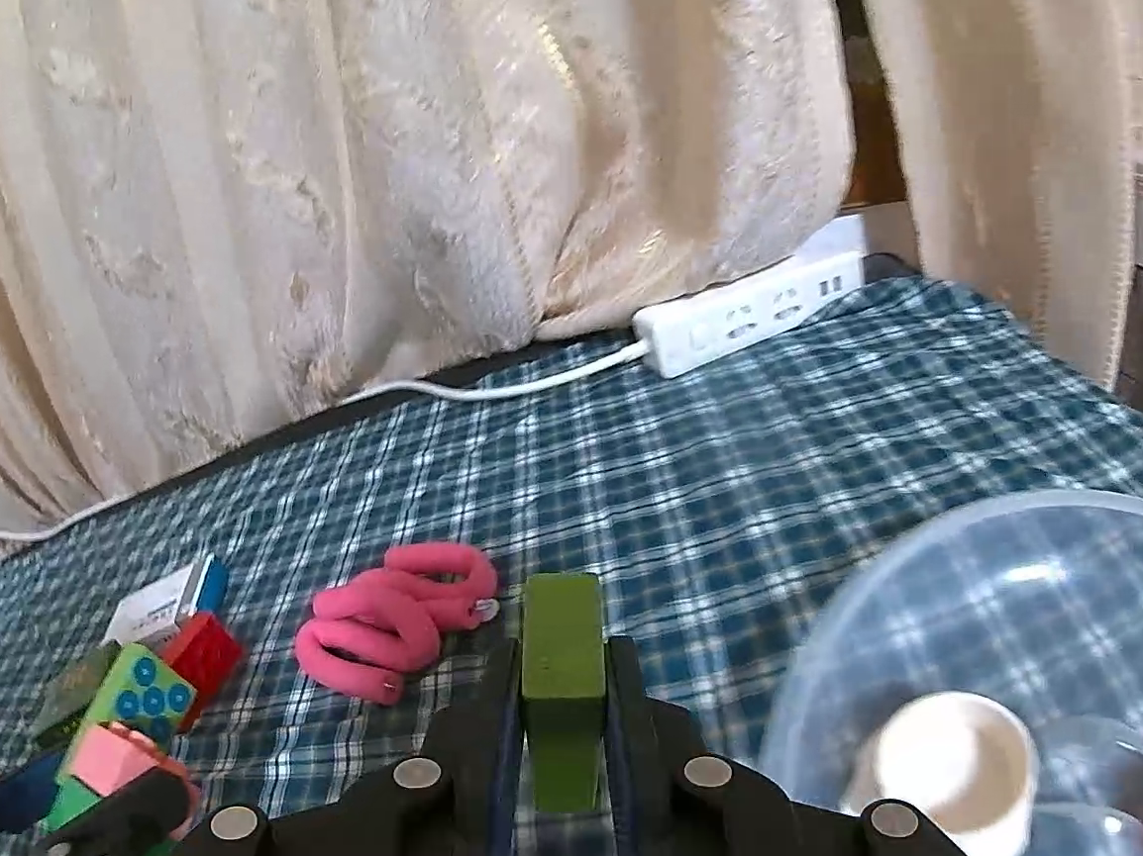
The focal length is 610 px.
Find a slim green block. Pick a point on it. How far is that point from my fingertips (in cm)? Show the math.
Where the fingertips would meet: pixel (574, 665), depth ≈ 12.9 cm
Slim green block: pixel (559, 672), depth ≈ 10.8 cm
Forward = object depth - fingertip depth = 10.8 - 12.9 = -2.1 cm
Right of the fingertips ≈ -0.3 cm
Down from the fingertips ≈ -0.5 cm
Total distance = sqrt(forward^2 + right^2 + down^2) = sqrt((-2.1)^2 + (-0.3)^2 + (-0.5)^2) = 2.2 cm
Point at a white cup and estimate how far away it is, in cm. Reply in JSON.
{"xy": [950, 766], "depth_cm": 13.8}
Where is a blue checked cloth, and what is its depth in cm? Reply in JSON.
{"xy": [763, 474], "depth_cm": 29.9}
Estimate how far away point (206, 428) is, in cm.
54.8
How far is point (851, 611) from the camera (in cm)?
18.2
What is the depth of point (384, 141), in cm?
32.9
